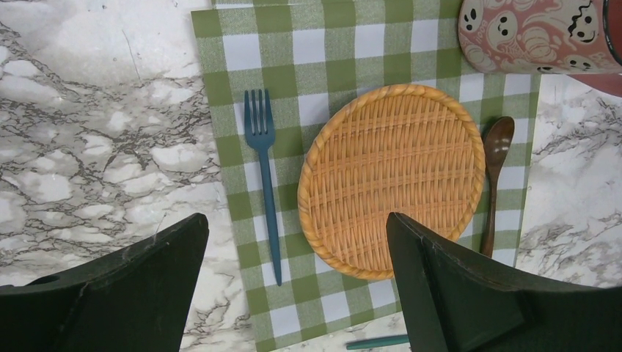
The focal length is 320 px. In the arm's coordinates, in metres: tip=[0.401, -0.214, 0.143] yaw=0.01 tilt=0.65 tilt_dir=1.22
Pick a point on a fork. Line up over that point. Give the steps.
Fork: pixel (260, 132)
Spot straight below the gripper: (265, 166)
Gap right in the picture ≈ -0.003 m
Gap up in the picture ≈ 0.027 m
Picture right, in the arm's axes = (cos(yaw), sin(yaw)) = (cos(0.01), sin(0.01)) = (1.000, 0.010)
Picture up, in the arm's axes = (-sin(yaw), cos(yaw)) = (-0.010, 1.000)
Move = gap right * picture right + gap up * picture up = -0.003 * (1.000, 0.010) + 0.027 * (-0.010, 1.000) = (-0.003, 0.027) m
New position = tip + move = (0.401, -0.214) + (-0.003, 0.027) = (0.398, -0.187) m
Length of the move = sqrt((-0.003)^2 + 0.027^2) = 0.027 m
Lined up before the move (within 0.02 m)? 0.027 >= 0.02, so no
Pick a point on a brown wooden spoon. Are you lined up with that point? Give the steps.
Brown wooden spoon: pixel (497, 139)
Spot straight below the gripper: (265, 166)
Gap right in the picture ≈ 0.218 m
Gap up in the picture ≈ 0.016 m
Picture right, in the arm's axes = (cos(yaw), sin(yaw)) = (cos(0.01), sin(0.01)) = (1.000, 0.010)
Picture up, in the arm's axes = (-sin(yaw), cos(yaw)) = (-0.010, 1.000)
Move = gap right * picture right + gap up * picture up = 0.218 * (1.000, 0.010) + 0.016 * (-0.010, 1.000) = (0.218, 0.018) m
New position = tip + move = (0.401, -0.214) + (0.218, 0.018) = (0.619, -0.196) m
Length of the move = sqrt(0.218^2 + 0.018^2) = 0.219 m
Lined up (within 0.02 m)? 0.219 >= 0.02, so no
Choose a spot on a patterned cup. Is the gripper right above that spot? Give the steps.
Patterned cup: pixel (524, 36)
Spot straight below the gripper: (265, 166)
Gap right in the picture ≈ 0.164 m
Gap up in the picture ≈ 0.095 m
Picture right, in the arm's axes = (cos(yaw), sin(yaw)) = (cos(0.01), sin(0.01)) = (1.000, 0.010)
Picture up, in the arm's axes = (-sin(yaw), cos(yaw)) = (-0.010, 1.000)
Move = gap right * picture right + gap up * picture up = 0.164 * (1.000, 0.010) + 0.095 * (-0.010, 1.000) = (0.163, 0.097) m
New position = tip + move = (0.401, -0.214) + (0.163, 0.097) = (0.564, -0.117) m
Length of the move = sqrt(0.163^2 + 0.097^2) = 0.190 m
Lined up (within 0.02 m)? 0.190 >= 0.02, so no
